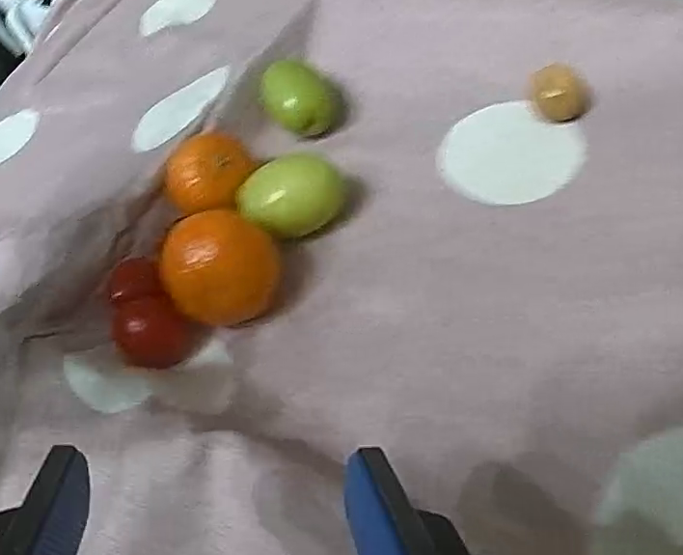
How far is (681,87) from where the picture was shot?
242mm

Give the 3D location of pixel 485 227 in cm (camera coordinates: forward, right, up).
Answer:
(24.0, 6.0, 2.1)

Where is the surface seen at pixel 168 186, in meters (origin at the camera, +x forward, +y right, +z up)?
(0.269, -0.081, 0.044)

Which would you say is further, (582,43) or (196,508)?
(582,43)

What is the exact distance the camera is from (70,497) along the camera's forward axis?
9.4 centimetres

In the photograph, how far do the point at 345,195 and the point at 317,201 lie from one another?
31 millimetres

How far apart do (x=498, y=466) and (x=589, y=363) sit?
47 millimetres

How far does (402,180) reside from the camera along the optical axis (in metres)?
0.27

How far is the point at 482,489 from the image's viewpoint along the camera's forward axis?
17.2 centimetres

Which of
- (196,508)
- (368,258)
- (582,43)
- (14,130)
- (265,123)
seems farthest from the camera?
(14,130)

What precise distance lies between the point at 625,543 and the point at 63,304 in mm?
236

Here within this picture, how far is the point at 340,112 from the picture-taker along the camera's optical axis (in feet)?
1.03

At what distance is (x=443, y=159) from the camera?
0.27m

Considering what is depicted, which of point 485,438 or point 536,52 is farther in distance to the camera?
point 536,52

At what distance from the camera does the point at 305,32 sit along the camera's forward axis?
1.118 feet

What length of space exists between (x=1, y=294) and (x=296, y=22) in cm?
23.8

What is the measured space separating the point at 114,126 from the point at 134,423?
0.25 metres

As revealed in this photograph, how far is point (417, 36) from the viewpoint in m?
0.32

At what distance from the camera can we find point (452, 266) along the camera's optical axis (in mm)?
233

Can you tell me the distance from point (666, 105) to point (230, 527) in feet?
0.83

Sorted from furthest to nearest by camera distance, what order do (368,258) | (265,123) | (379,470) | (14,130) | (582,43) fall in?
(14,130)
(265,123)
(582,43)
(368,258)
(379,470)

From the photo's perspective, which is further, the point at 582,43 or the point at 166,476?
the point at 582,43

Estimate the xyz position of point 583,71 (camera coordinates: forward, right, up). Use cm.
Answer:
(27.3, 12.7, 10.4)
